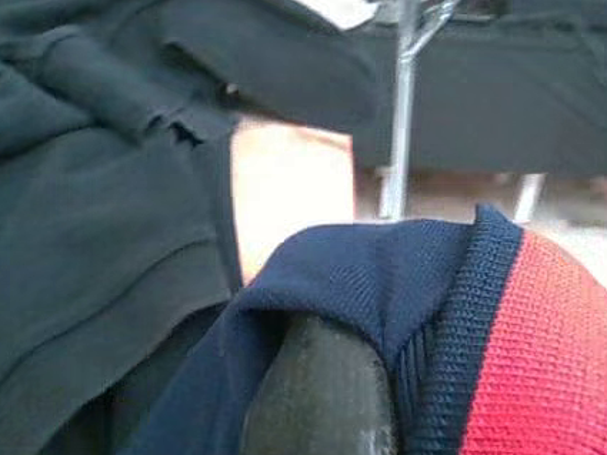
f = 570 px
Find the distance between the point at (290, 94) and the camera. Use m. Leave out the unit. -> 0.340
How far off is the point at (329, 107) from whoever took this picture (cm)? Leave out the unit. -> 34.1
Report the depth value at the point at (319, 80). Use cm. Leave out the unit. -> 34.3
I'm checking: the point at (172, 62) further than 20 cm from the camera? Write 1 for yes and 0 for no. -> 1
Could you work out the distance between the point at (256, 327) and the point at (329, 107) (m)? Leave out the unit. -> 0.277
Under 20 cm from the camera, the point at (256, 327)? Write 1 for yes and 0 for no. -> 1
